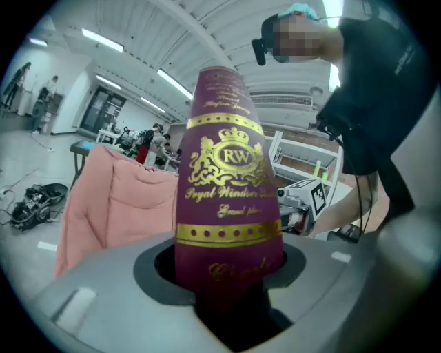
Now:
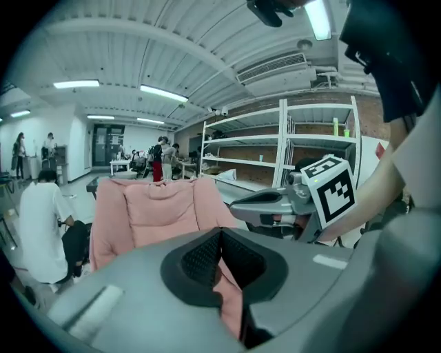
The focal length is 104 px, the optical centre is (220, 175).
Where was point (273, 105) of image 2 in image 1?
[269, 133]
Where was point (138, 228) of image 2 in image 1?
[115, 203]
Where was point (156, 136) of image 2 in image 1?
[152, 121]
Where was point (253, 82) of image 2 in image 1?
[260, 107]
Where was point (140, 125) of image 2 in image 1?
[141, 105]
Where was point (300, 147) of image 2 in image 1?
[280, 177]
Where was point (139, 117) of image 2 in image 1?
[143, 97]
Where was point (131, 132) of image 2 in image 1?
[130, 108]
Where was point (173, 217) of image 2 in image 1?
[152, 203]
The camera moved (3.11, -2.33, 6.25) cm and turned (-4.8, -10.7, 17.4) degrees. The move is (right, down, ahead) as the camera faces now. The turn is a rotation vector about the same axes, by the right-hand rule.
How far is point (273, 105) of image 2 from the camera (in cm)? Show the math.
In image 1: (269, 133)
Lens distortion: too large to triangulate
Depth ≈ 191.2 cm
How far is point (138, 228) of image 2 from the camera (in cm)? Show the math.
In image 1: (115, 203)
Lens distortion: too large to triangulate
Depth ≈ 37.7 cm
